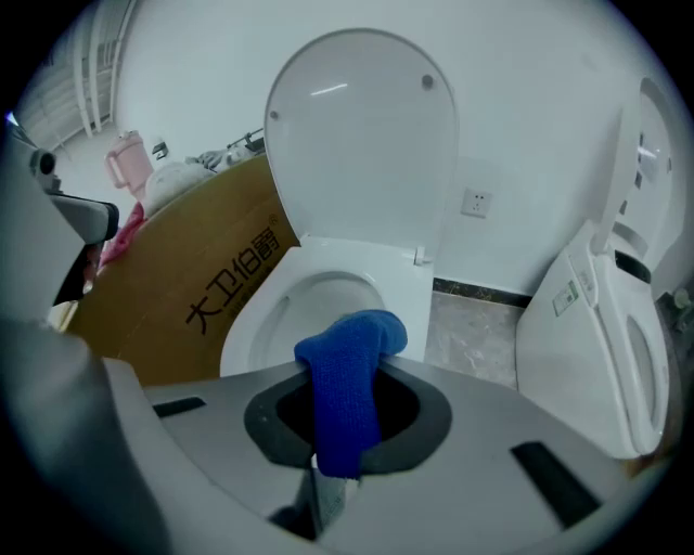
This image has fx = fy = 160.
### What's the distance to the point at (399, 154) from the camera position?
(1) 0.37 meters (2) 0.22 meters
(2)

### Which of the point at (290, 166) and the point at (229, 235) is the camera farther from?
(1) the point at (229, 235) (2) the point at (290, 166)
(1)

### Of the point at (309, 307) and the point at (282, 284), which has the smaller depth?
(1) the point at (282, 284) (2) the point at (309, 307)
(1)

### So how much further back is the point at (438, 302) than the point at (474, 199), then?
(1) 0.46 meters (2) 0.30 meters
(2)

